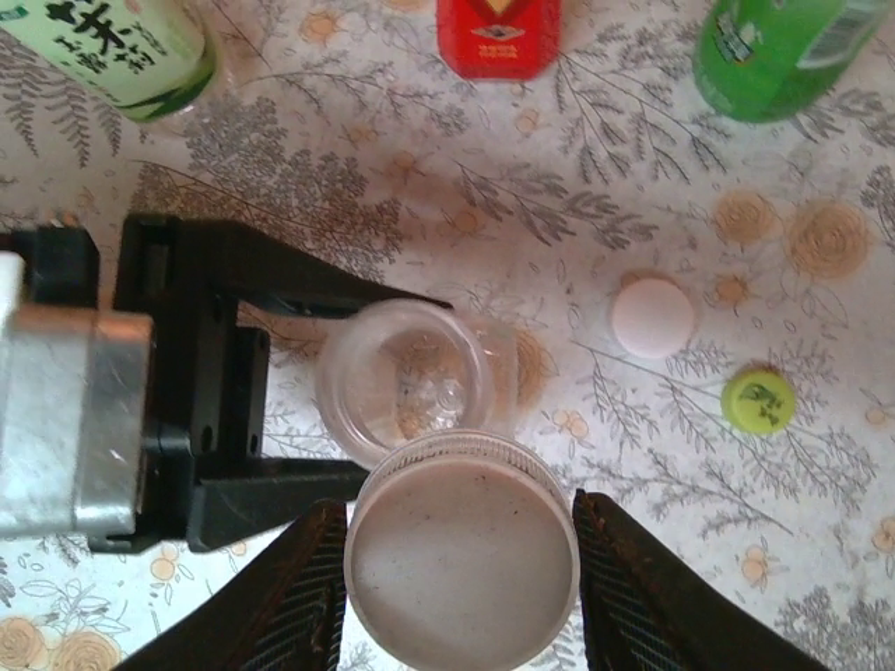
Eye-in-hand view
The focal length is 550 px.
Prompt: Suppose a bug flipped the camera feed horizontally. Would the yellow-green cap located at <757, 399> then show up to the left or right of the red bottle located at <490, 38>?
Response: left

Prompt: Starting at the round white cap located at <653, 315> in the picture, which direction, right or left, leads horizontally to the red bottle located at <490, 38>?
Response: left

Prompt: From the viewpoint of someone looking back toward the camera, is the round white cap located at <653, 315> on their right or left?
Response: left

